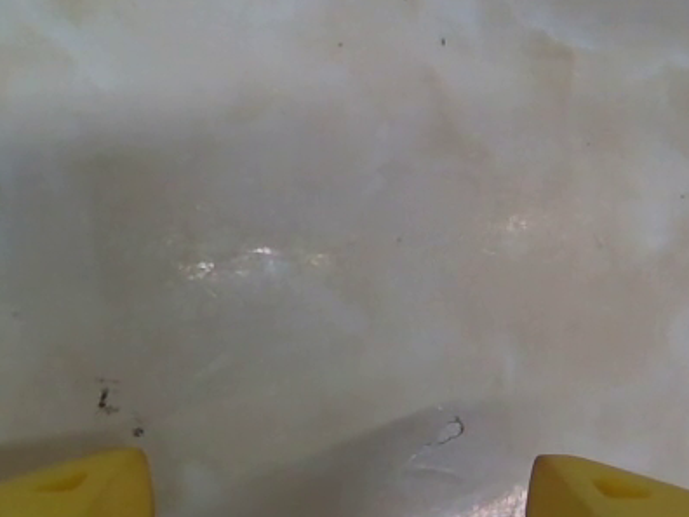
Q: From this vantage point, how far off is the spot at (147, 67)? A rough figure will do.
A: 10 cm
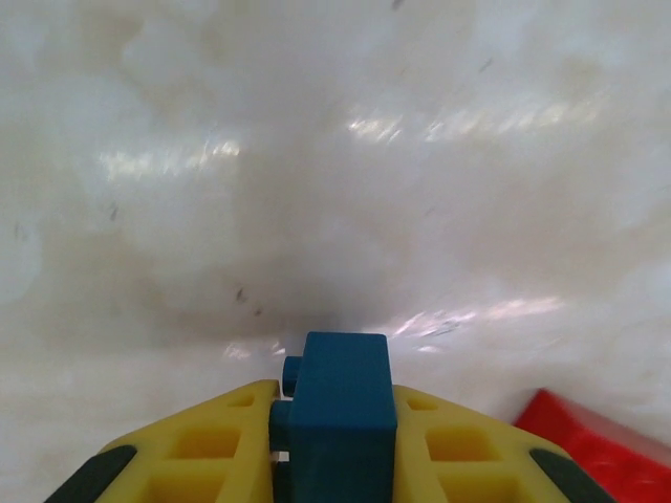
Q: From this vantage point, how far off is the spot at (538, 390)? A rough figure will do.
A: 13 cm
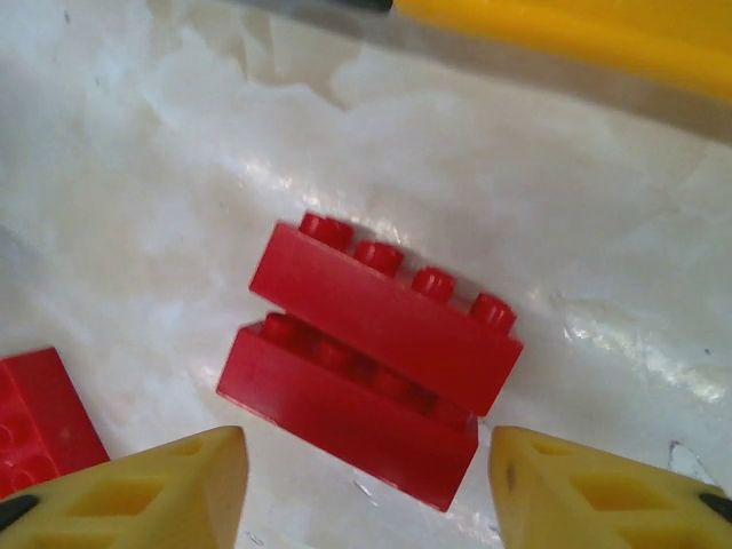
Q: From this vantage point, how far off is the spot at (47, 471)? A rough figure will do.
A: 14 cm
